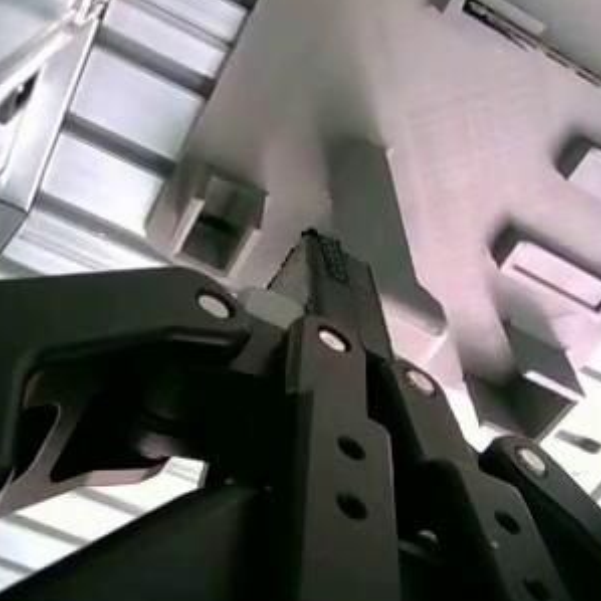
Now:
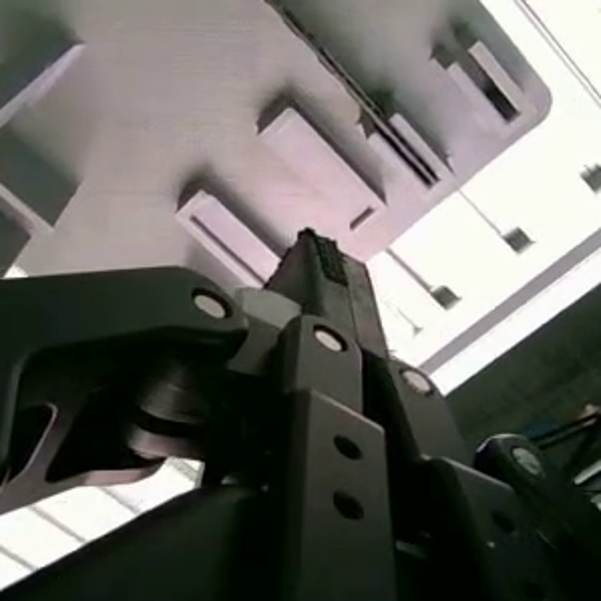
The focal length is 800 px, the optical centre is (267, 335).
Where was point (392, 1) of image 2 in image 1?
out of view
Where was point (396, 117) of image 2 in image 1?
out of view
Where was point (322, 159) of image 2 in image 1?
out of view
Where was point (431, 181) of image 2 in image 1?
out of view
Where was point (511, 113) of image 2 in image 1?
out of view
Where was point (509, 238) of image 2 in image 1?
out of view
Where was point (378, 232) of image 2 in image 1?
out of view
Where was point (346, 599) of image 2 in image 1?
on the gripper
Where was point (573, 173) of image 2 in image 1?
out of view
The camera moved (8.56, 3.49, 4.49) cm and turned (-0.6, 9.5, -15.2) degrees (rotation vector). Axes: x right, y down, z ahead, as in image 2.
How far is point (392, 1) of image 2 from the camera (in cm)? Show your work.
In image 1: out of view, so can't triangulate
Estimated depth ≈ 28.4 cm
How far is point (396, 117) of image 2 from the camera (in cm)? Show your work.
In image 1: out of view, so can't triangulate
Estimated depth ≈ 28.3 cm
